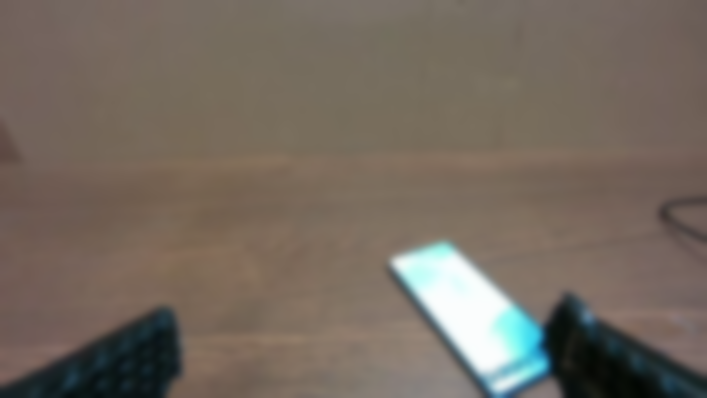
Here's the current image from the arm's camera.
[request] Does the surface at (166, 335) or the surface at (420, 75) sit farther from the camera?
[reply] The surface at (420, 75) lies farther out.
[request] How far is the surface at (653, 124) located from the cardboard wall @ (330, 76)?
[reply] That's roughly 23.0 inches.
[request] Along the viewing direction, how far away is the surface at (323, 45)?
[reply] 21.3 inches from the camera.
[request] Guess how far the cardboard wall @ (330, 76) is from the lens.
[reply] Approximately 22.2 inches.
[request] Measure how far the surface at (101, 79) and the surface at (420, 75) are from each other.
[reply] Roughly 19.4 inches.
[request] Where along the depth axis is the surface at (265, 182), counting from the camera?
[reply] Estimated at 20.7 inches.
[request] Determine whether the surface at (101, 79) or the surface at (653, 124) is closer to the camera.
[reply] The surface at (101, 79) is nearer the lens.
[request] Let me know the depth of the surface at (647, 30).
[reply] The depth is 22.2 inches.
